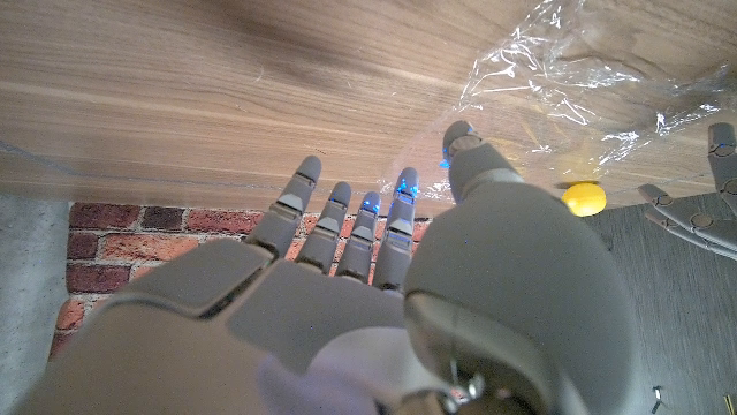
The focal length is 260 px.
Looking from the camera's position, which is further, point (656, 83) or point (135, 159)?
point (135, 159)

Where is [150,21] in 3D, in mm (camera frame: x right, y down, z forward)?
(-134, -108, 154)

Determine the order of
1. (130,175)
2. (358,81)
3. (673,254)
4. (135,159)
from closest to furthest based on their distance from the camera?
(358,81), (135,159), (130,175), (673,254)

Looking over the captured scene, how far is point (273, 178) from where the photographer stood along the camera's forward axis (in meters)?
0.45

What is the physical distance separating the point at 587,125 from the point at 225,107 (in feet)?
1.24

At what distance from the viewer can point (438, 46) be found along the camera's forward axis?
0.575 ft

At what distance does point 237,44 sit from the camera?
0.562ft

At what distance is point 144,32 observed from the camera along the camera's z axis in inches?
6.36

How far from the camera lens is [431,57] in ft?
0.60

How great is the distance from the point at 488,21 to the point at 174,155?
39.2 centimetres

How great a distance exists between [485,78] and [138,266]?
807mm

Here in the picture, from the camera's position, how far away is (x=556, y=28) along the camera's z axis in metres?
0.16

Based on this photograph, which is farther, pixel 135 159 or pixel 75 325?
pixel 75 325

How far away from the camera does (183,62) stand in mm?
186

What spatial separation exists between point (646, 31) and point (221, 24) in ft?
0.88

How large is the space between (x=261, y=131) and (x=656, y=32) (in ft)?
1.09

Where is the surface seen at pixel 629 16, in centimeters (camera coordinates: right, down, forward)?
(15.4, -11.1, 15.5)

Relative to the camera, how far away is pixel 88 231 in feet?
1.98

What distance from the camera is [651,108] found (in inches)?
9.95

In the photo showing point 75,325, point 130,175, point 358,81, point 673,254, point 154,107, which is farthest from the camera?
point 673,254

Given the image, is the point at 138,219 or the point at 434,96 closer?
the point at 434,96

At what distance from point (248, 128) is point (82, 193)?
1.725ft

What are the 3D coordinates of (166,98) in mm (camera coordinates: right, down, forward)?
(-184, -96, 227)
